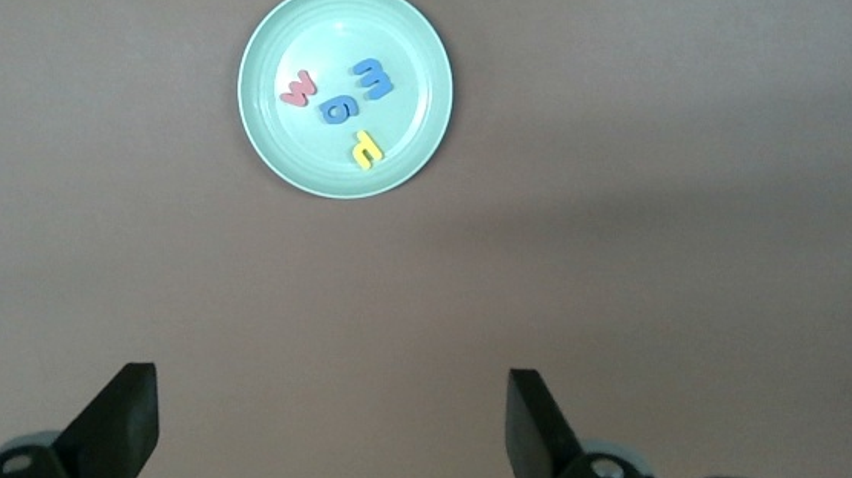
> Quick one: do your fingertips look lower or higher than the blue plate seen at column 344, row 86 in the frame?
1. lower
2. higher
1. lower
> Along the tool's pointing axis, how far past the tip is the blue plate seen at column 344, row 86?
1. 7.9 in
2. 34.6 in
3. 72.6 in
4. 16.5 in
4. 16.5 in
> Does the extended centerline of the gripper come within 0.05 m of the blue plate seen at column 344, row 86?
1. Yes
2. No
2. No
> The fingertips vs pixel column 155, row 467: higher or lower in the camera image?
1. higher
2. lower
1. higher
